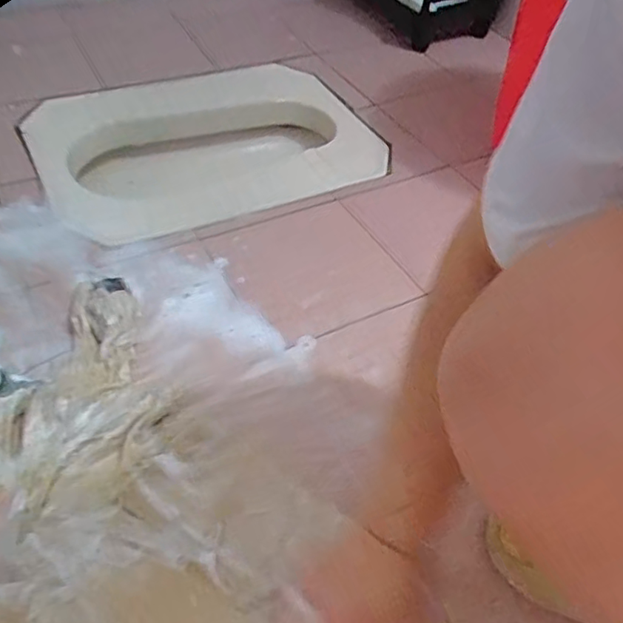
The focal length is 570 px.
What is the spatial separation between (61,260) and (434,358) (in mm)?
457

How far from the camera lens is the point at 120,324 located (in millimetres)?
556

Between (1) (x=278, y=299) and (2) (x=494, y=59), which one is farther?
(2) (x=494, y=59)

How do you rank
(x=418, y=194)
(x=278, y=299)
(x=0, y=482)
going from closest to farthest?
(x=0, y=482), (x=278, y=299), (x=418, y=194)

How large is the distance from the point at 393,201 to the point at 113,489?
50.7 cm

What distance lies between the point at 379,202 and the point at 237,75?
1.163ft

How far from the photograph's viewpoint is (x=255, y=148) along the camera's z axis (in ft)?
3.075

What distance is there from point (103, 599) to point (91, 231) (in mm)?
418

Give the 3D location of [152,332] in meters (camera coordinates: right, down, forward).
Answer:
(-0.164, 0.022, 0.588)

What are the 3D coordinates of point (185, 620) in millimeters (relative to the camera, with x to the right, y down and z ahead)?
(-91, 222, 410)

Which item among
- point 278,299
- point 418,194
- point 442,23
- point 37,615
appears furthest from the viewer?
point 442,23

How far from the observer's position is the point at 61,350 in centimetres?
56.5

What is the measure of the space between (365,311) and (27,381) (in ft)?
1.143

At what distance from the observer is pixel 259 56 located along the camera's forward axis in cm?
111.6

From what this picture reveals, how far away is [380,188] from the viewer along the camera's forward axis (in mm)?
792

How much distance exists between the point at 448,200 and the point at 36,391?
1.804 ft

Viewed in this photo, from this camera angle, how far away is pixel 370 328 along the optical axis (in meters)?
0.621

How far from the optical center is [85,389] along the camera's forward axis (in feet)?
1.682

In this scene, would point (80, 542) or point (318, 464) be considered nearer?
point (80, 542)

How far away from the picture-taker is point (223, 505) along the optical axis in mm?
469

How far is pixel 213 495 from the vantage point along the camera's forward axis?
0.474 metres

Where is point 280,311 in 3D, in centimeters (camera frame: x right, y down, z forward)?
(-3.4, 0.0, 63.4)

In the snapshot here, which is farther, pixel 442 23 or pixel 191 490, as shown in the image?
pixel 442 23
